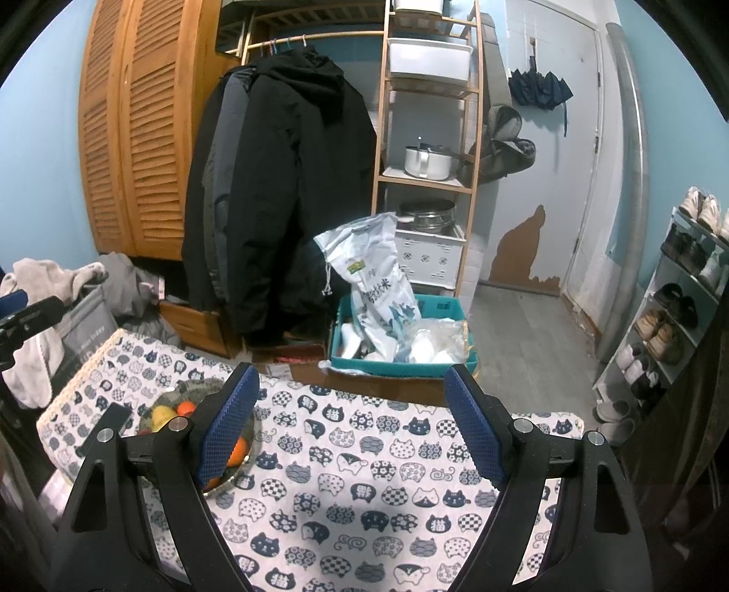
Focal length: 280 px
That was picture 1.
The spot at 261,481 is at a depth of 13.3 in.
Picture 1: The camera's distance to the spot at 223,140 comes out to 22.4 in.
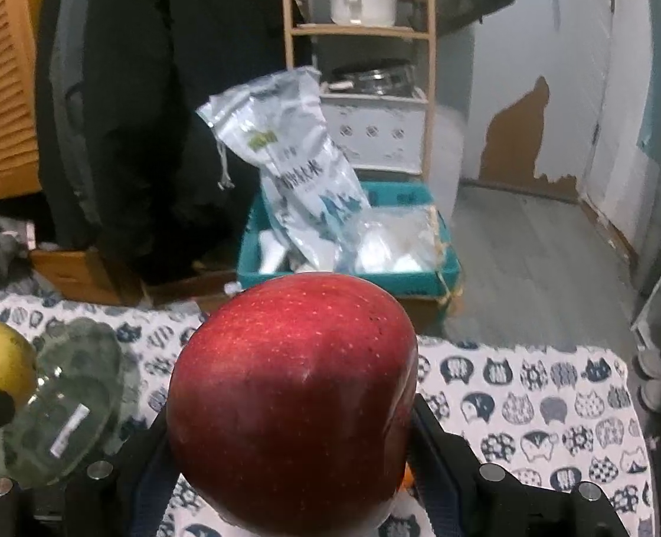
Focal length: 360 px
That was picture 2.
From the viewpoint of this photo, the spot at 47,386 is 14.4 in away.
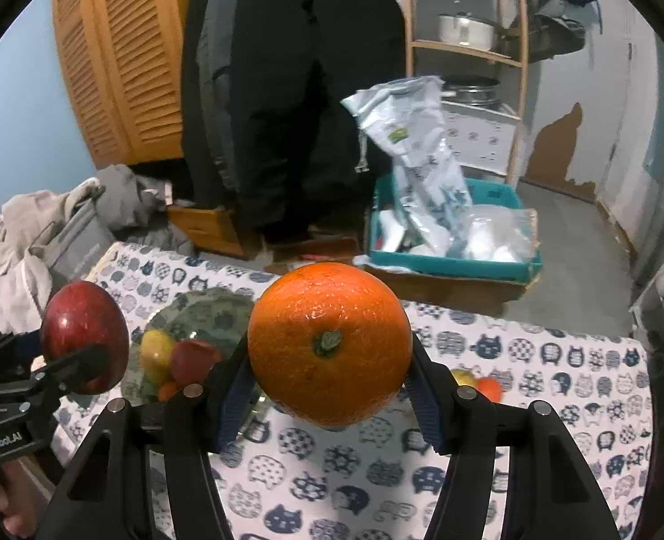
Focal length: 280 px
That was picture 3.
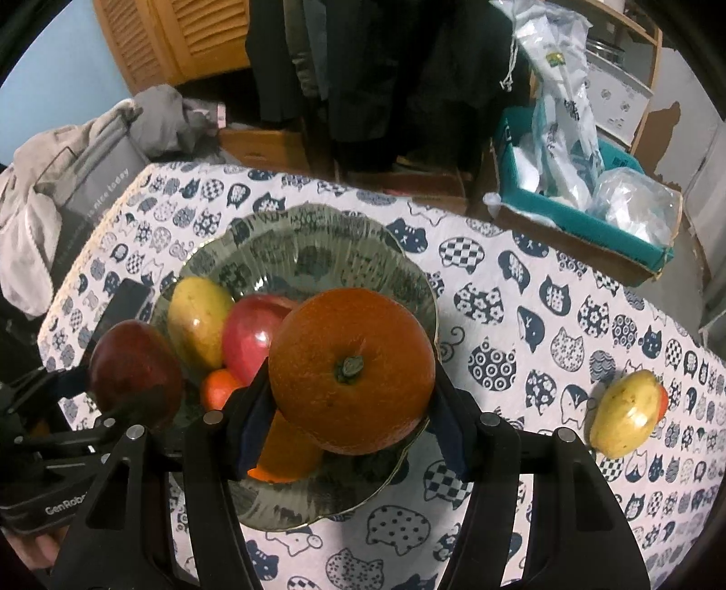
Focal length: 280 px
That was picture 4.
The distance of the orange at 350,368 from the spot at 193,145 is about 31.7 in.
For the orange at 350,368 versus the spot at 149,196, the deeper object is the spot at 149,196.
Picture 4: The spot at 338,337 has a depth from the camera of 3.3 in.
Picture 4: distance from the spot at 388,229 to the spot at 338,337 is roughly 6.9 in
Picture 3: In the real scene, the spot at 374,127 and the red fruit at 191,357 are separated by 17.2 in, point to point.
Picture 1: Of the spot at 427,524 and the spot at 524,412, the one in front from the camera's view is the spot at 427,524.
